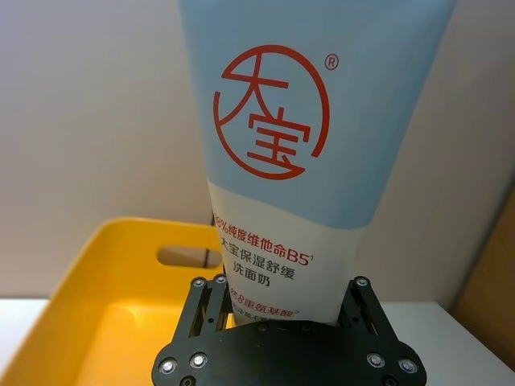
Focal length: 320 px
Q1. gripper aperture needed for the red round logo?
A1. About 3 cm.

